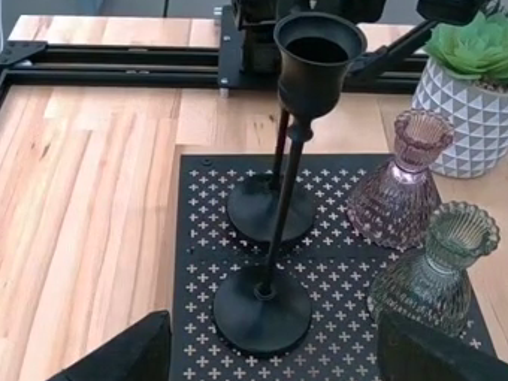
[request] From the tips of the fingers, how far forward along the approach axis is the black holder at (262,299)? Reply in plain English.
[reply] In the gripper's forward direction, the gap from the tips to the black holder at (262,299) measures 202mm.
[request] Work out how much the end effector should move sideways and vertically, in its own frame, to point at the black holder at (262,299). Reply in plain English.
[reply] To line the gripper up with the black holder at (262,299) in its own frame, it should move 8mm to the right and 86mm down.
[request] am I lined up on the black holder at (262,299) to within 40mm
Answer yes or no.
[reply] no
